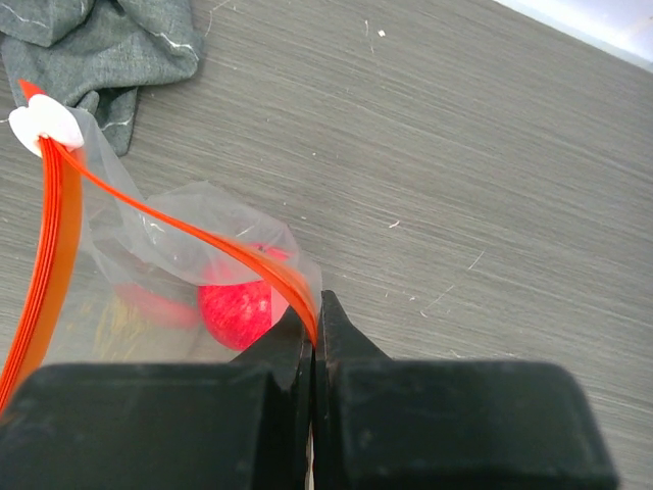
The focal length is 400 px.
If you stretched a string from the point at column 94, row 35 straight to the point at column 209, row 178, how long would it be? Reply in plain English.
Measured in 3D, the distance from the point at column 94, row 35 to the point at column 209, row 178 is 6.2 inches.

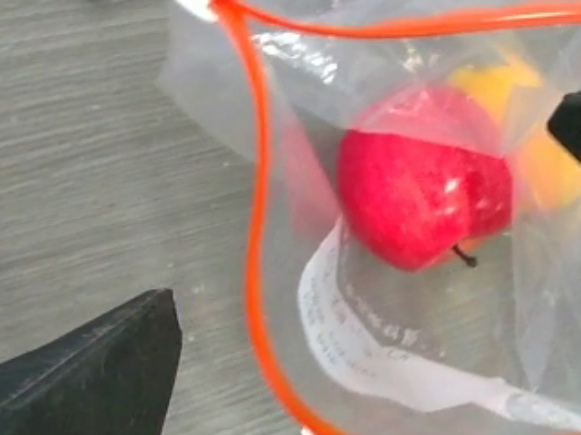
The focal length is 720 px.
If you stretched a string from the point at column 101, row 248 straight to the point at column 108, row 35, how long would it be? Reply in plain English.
Measured in 3D, the distance from the point at column 101, row 248 to the point at column 108, row 35 is 4.1 inches.

